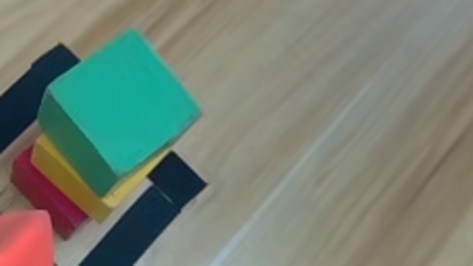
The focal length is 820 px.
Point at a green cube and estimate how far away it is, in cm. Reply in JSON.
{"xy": [119, 109], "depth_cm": 28.6}
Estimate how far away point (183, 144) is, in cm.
41.6
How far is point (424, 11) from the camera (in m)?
0.482
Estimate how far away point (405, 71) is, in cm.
46.8
